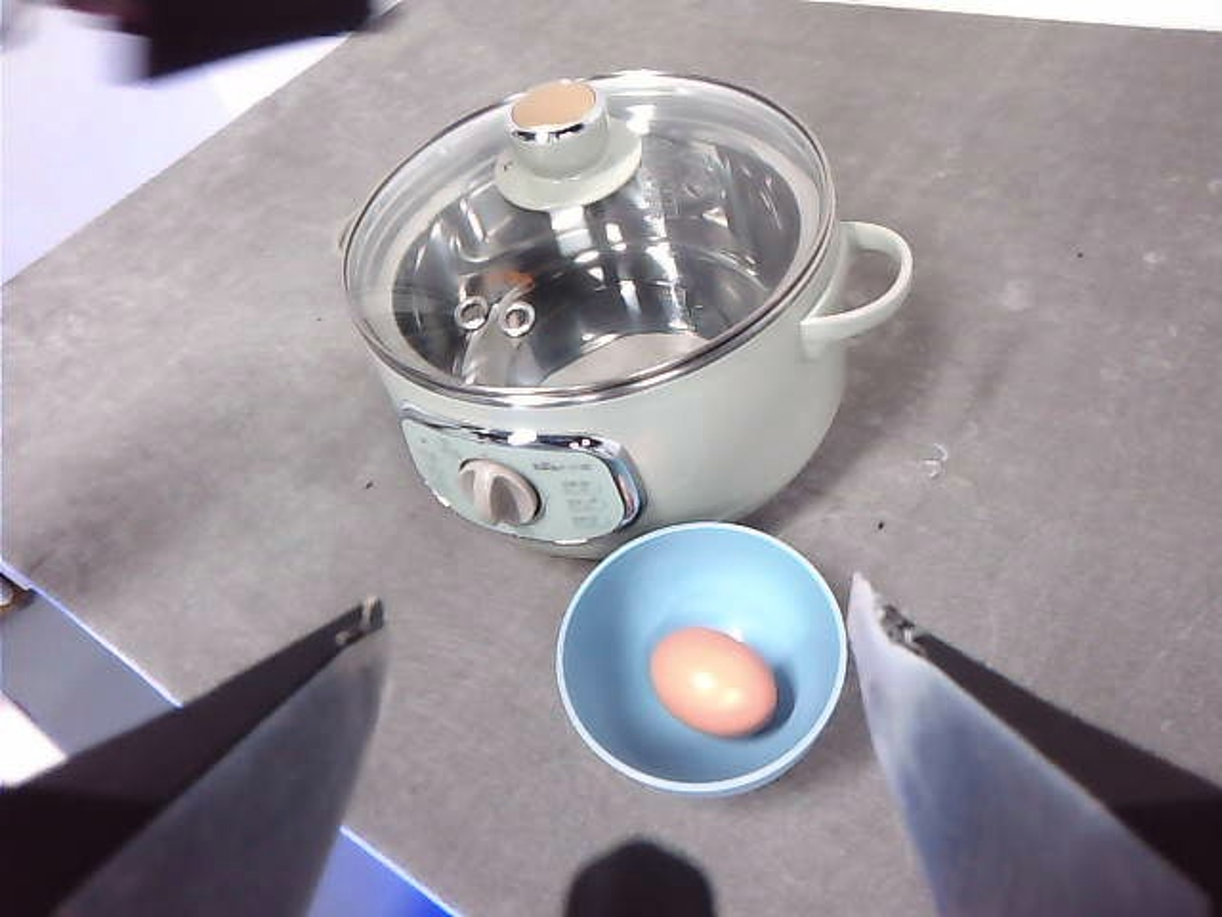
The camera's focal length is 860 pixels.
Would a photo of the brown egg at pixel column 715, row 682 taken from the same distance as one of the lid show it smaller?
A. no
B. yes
B
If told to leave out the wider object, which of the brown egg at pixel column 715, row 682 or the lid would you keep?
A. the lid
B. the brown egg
B
